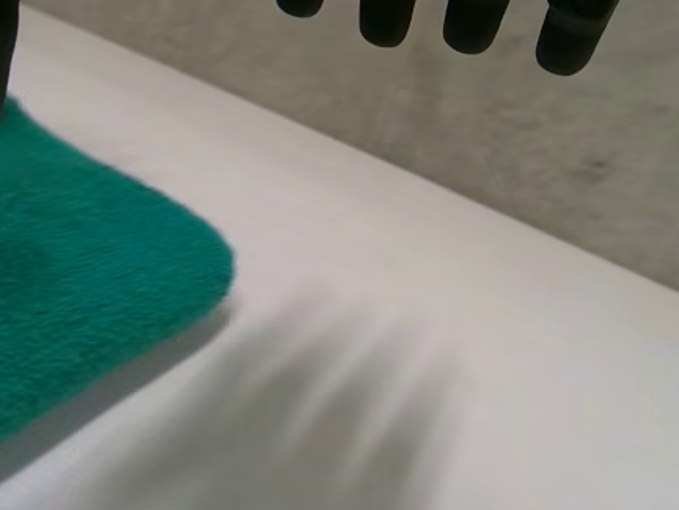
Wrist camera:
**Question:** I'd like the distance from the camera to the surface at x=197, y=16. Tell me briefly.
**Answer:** Roughly 71 cm from the viewpoint.

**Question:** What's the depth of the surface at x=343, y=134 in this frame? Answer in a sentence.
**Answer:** I'd say 68 cm.

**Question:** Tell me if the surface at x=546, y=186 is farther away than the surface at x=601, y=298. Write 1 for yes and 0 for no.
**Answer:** 1

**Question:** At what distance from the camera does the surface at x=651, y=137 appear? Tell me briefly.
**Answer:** Roughly 57 cm.

